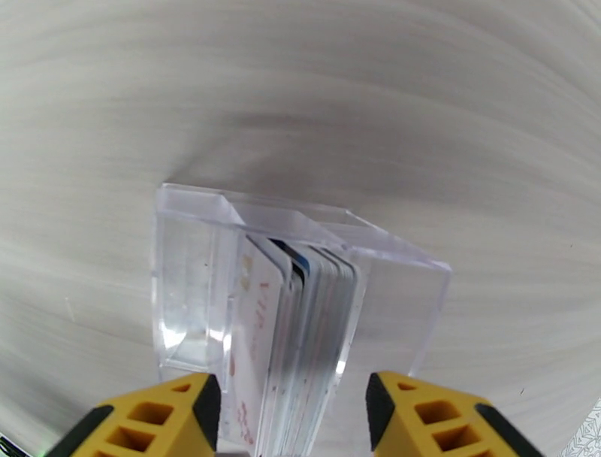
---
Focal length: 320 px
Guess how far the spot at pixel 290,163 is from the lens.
14.1cm
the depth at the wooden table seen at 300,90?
13.3cm
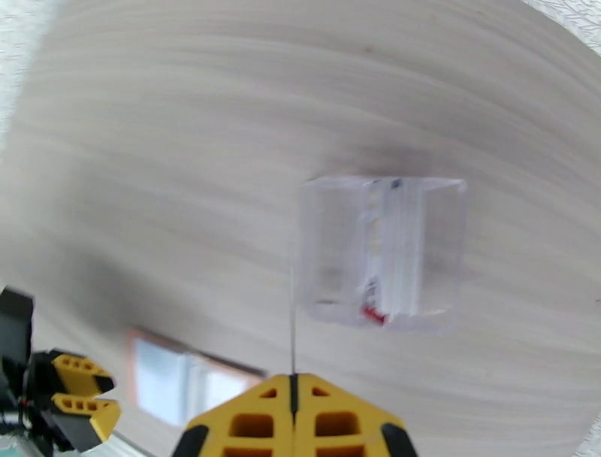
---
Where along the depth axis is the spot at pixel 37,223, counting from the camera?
32.7cm
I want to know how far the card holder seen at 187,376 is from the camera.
27.4cm
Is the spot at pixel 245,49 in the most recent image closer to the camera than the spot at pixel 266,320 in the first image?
no
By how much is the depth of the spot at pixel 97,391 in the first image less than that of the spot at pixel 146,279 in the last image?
11.8cm
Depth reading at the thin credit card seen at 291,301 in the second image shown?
26.7cm
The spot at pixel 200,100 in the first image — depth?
13.3cm
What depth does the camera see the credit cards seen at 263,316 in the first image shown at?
9.4cm
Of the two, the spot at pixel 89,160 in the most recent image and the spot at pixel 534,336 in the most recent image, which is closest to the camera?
the spot at pixel 534,336 in the most recent image
